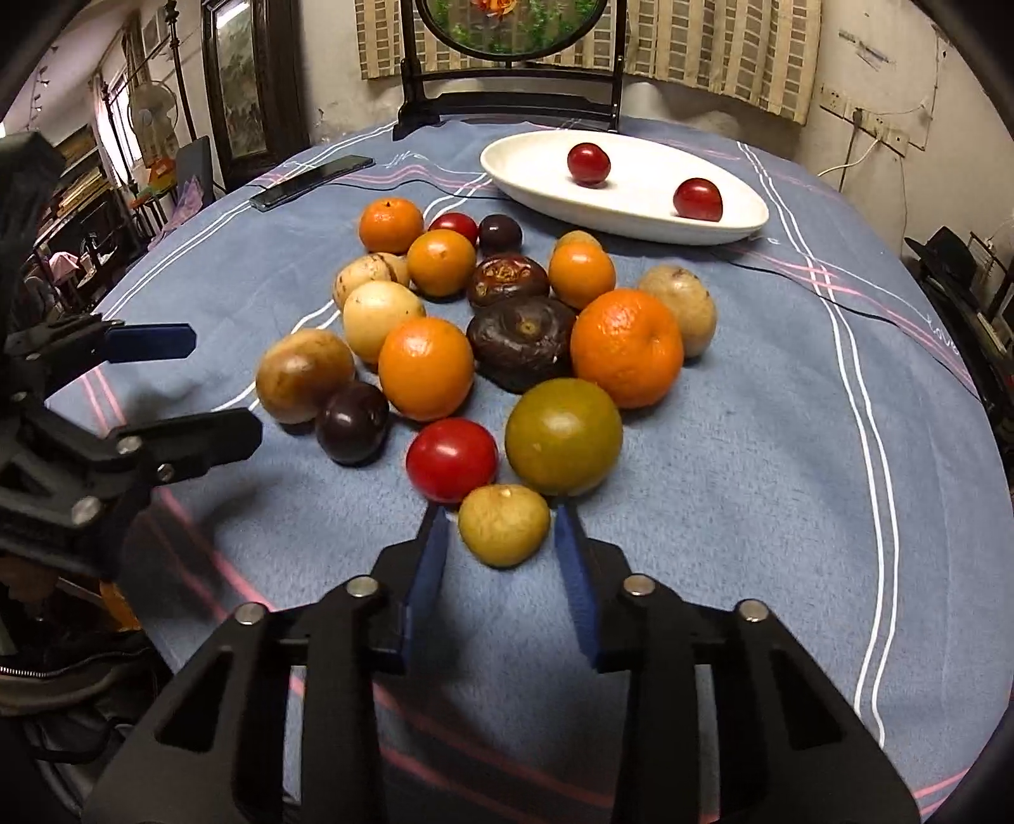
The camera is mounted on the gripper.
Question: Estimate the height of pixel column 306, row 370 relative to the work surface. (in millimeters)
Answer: 27 mm.

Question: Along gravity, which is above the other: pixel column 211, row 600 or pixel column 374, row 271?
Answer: Pixel column 374, row 271.

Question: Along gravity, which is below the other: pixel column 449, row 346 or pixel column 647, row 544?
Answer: Pixel column 647, row 544.

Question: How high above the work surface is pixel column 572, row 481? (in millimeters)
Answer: 19 mm.

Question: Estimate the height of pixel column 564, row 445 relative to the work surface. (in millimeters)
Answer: 28 mm.

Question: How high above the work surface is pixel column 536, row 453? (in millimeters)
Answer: 25 mm.

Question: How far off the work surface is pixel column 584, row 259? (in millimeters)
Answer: 25 mm.

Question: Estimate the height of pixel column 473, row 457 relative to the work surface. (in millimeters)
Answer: 19 mm.

